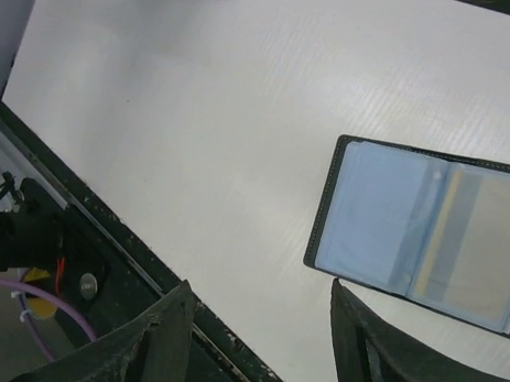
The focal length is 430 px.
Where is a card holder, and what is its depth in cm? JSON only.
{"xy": [455, 236], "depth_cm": 27.8}
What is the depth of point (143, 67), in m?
0.445
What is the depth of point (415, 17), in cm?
30.0
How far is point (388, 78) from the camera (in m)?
0.310
